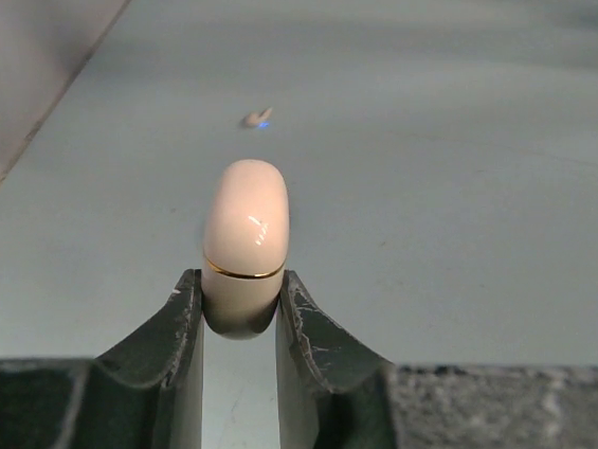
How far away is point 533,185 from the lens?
40.9cm

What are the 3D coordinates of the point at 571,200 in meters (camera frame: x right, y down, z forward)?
(0.222, -0.020, 0.397)

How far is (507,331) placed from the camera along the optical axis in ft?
1.17

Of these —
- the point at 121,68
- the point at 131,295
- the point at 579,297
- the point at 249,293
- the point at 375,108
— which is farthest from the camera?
the point at 121,68

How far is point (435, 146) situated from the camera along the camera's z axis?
44.3 centimetres

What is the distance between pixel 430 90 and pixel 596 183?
16.9 cm

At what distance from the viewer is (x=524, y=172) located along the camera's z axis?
0.42 metres

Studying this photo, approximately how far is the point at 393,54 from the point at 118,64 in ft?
1.17

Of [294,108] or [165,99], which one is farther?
[165,99]

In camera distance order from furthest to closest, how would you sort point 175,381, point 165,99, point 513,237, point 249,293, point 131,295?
point 165,99 → point 131,295 → point 513,237 → point 249,293 → point 175,381

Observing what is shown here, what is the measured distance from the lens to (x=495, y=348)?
0.35 metres

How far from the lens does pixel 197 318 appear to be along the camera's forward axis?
0.11 m

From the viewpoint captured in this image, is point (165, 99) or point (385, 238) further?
point (165, 99)

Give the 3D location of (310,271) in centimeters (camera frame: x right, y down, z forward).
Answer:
(0.9, 4.2, 40.7)

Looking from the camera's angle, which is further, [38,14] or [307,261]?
[38,14]

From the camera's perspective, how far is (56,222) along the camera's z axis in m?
0.48

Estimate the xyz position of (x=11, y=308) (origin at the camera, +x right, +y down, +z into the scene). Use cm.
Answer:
(-30.0, 8.8, 44.4)

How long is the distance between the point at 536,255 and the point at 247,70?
0.36 m

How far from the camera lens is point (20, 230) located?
1.606 ft

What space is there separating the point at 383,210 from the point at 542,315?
0.483 ft

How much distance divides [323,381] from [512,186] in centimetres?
39.2

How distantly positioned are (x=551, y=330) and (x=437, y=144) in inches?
7.35

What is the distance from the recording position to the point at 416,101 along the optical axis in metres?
0.47
